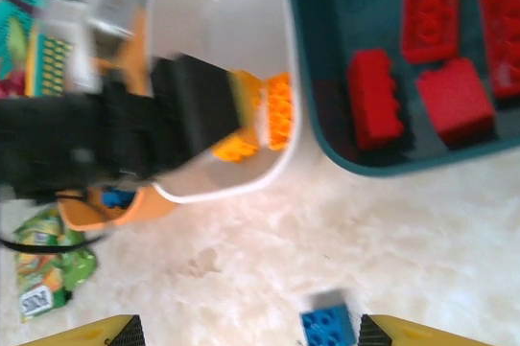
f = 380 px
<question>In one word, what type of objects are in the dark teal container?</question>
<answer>Bricks</answer>
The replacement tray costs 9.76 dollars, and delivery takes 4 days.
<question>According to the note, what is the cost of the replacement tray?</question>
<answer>9.76 dollars</answer>
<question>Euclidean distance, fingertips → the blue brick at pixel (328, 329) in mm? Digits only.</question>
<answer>203</answer>
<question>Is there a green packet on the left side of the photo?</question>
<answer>Yes, a green packet is visible on the left side.</answer>
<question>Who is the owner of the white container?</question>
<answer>The photo does not indicate who owns the white container.</answer>
